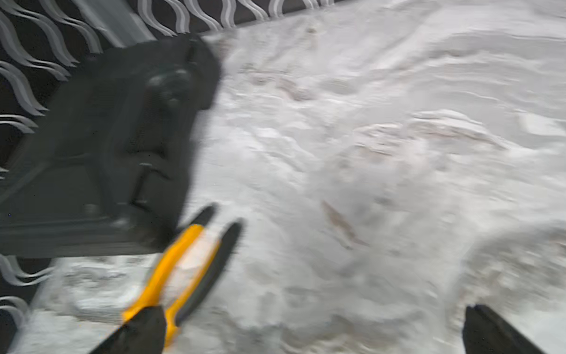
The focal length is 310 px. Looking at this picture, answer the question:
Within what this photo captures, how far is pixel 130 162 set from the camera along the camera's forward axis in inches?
11.56

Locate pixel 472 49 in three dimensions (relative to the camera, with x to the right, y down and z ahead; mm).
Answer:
(199, -125, 300)

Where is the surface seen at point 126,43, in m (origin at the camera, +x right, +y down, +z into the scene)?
(-0.236, -0.194, 0.497)

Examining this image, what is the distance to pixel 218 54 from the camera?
44.7 centimetres

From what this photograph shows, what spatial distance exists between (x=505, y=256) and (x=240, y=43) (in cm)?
39.0

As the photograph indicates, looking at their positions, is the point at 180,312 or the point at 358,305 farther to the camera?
the point at 180,312

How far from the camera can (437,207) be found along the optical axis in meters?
0.241

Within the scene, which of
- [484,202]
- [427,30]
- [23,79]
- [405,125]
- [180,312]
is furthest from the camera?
[23,79]

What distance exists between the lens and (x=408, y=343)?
0.686 ft

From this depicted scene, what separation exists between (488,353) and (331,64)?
0.324m

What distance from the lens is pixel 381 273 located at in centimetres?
23.5

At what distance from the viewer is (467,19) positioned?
0.321 meters

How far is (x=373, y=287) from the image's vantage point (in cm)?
23.3

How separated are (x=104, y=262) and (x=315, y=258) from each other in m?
0.210

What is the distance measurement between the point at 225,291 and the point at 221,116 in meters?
0.189

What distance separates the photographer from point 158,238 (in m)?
0.285

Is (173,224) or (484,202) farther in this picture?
(173,224)
